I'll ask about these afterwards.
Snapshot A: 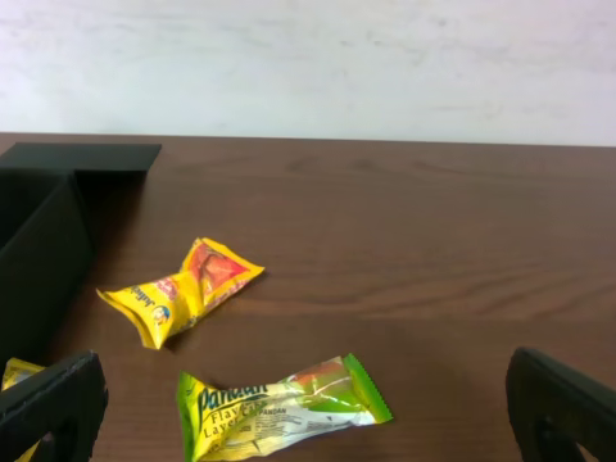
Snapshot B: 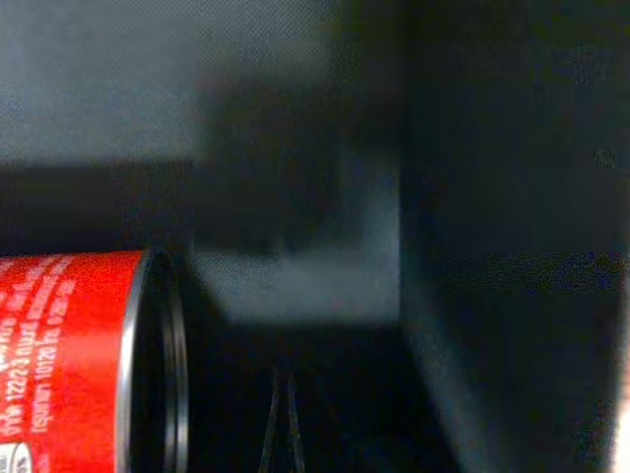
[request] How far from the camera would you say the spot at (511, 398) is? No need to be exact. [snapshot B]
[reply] 8 centimetres
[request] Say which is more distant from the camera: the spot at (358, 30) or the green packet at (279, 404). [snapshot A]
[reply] the spot at (358, 30)
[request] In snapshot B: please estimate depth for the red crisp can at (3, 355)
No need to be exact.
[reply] 7 centimetres
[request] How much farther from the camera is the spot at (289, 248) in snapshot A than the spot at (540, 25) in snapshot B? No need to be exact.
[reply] 33 centimetres
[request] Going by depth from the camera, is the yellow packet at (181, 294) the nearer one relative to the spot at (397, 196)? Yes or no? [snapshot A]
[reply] yes
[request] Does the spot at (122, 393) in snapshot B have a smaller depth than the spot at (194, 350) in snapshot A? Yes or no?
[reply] yes
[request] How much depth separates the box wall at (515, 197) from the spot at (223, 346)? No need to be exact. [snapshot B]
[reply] 5 centimetres
